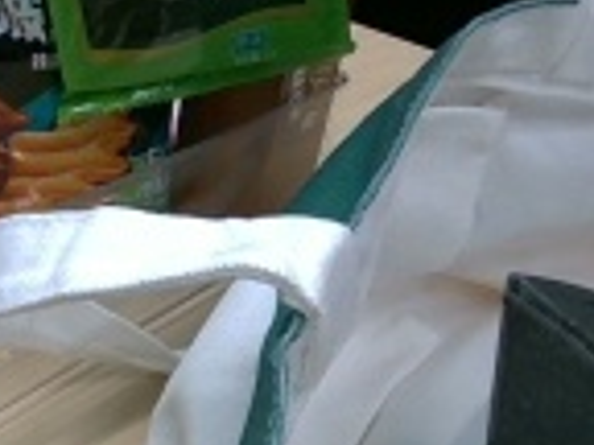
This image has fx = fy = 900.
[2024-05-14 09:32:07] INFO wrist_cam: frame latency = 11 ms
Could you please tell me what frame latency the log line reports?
11 ms
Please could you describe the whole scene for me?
This is a blurry close-up of a whitish fabric bag with green trim and a white handle, on a light wooden surface. Behind it, at the upper left, is packaging with bright green parts and a picture of orange-brown food. A dark object with a corner showing is at the lower right.
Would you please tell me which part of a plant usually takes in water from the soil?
The roots
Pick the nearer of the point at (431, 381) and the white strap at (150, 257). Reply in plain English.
The white strap at (150, 257) is closer.
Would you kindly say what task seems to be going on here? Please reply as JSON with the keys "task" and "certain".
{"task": "possibly packing items into or unpacking them from a fabric bag", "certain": false}
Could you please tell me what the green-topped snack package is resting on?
It is resting on a light wooden surface.
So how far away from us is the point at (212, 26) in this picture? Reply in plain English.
It's 33.9cm away.
